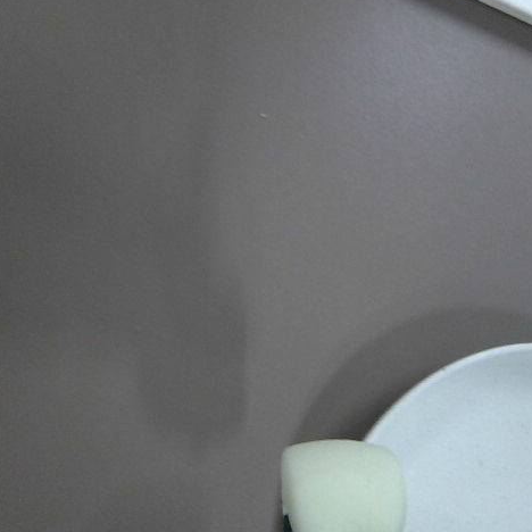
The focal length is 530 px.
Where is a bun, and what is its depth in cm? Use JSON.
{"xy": [343, 483], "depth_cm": 13.5}
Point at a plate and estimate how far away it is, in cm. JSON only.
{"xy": [529, 441], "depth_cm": 25.5}
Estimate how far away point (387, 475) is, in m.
0.139
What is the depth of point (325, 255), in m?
0.238
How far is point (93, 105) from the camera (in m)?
0.217
